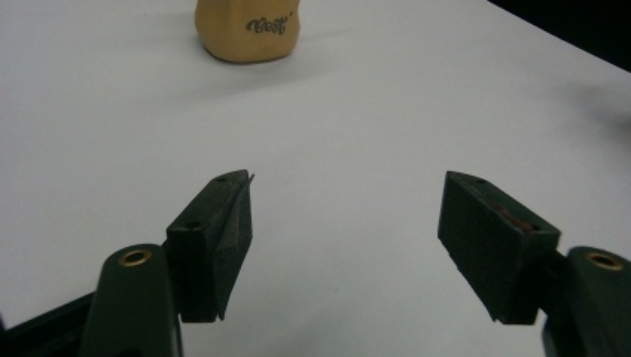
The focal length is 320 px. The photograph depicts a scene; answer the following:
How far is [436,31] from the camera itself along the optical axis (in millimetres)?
403

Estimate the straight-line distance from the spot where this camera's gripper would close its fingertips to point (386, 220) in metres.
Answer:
0.079

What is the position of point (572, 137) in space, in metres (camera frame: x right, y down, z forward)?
(0.238, -0.038, 0.297)

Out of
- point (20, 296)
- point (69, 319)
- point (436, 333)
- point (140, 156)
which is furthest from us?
point (140, 156)

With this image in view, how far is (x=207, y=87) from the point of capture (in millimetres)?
233

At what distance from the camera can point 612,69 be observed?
1.435 feet

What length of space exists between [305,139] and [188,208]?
0.147 metres

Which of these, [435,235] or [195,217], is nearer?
[195,217]

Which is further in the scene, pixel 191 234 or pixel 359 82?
pixel 359 82

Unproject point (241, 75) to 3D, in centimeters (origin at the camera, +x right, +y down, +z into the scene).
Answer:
(-5.8, -8.1, 25.2)

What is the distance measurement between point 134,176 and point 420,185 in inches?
6.64

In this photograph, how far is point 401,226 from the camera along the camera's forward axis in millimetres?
184

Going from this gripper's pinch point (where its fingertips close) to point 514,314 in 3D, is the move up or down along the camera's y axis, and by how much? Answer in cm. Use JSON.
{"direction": "down", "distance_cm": 2.3}

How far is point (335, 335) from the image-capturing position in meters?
0.136

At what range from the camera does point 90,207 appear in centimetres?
15.0

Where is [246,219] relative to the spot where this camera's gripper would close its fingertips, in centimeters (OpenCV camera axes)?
(-3.0, 0.4, -1.8)

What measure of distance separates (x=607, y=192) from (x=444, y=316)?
0.203 meters

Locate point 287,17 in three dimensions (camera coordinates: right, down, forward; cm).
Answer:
(-2.2, -12.7, 25.2)

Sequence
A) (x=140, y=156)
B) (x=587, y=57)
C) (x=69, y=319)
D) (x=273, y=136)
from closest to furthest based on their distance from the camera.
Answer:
(x=69, y=319) < (x=140, y=156) < (x=273, y=136) < (x=587, y=57)

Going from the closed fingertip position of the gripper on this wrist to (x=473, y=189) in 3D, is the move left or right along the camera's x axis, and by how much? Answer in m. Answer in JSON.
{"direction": "right", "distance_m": 0.033}

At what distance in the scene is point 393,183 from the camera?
0.679 ft

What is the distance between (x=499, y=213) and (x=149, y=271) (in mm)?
77

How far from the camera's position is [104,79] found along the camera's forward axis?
214 millimetres

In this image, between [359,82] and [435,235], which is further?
[359,82]

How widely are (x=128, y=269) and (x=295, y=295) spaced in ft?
0.301

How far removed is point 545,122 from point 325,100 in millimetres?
219

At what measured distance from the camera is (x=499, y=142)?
26.7 centimetres
